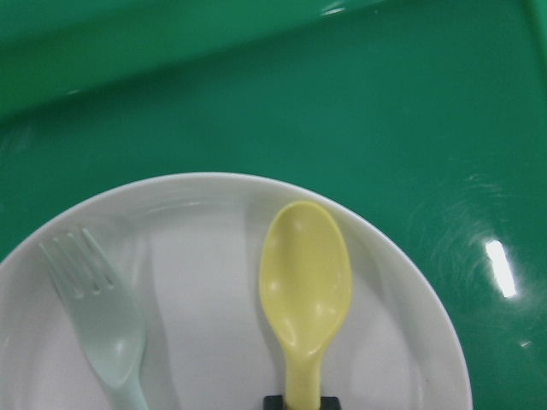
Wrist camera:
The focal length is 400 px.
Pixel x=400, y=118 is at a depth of 15.7 centimeters.
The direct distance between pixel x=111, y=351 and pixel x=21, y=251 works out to 4.9 centimeters.
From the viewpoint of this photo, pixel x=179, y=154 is 15.4 centimeters away.
